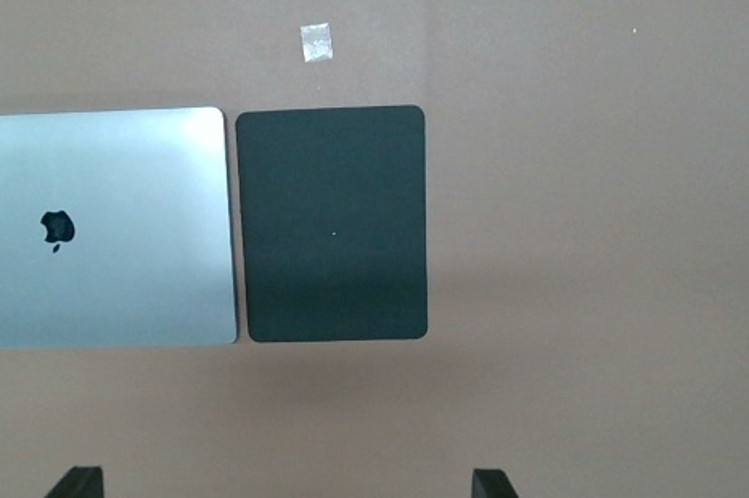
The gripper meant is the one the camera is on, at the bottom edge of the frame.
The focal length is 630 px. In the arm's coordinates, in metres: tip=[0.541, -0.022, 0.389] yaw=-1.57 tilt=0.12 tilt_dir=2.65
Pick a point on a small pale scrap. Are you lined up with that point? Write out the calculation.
Small pale scrap: at (317, 48)
Where the gripper would land: (341, 234)
Error right in the image ≈ -0.018 m
Error up in the image ≈ 0.157 m
Image right, in the arm's axes = (cos(yaw), sin(yaw)) = (cos(-1.57), sin(-1.57)) = (0.001, -1.000)
Image up, in the arm's axes = (-sin(yaw), cos(yaw)) = (1.000, 0.001)
Move = error right × image right + error up × image up = -0.018 × (0.001, -1.000) + 0.157 × (1.000, 0.001) = (0.157, 0.018) m
New position = tip + move = (0.541, -0.022) + (0.157, 0.018) = (0.698, -0.004) m
Distance to move = √(0.157² + 0.018²) = 0.158 m
Lined up (within 0.02 m)? 0.158 ≥ 0.02, so no
